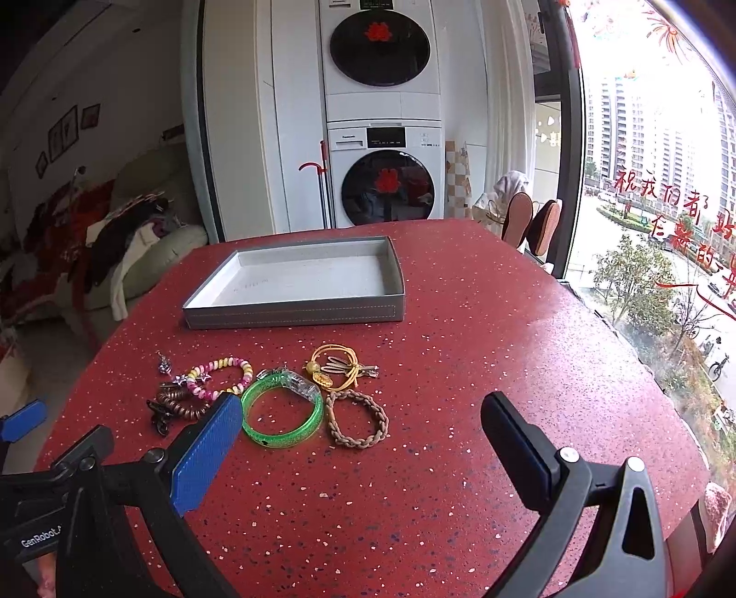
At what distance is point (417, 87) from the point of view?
1.058m

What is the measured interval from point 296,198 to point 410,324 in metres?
1.350

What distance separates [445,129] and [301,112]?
2.628ft

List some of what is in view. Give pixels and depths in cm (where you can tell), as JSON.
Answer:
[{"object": "pink-and-yellow bead bracelet", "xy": [220, 376]}, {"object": "braided brown bracelet", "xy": [357, 417]}, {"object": "grey tray", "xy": [295, 315], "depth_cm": 32.6}, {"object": "green bangle", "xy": [282, 410]}]

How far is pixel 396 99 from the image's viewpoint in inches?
43.54

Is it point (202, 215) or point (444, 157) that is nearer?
point (202, 215)

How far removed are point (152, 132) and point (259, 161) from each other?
151.9 cm

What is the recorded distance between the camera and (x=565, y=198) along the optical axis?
0.940 m

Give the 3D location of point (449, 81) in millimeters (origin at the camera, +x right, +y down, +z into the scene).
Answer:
(505, -1314, 1136)

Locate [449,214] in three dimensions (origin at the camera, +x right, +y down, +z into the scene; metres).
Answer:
(0.516, -0.577, 1.516)

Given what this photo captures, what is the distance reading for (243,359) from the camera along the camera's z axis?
0.292 metres

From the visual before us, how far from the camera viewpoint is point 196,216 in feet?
4.103

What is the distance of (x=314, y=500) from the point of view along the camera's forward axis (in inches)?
6.45

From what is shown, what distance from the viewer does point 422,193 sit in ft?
4.564

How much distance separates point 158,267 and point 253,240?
23.89 inches

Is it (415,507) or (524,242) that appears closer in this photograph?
(415,507)

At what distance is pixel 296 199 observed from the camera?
4.742 feet

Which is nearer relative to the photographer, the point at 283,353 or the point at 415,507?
the point at 415,507
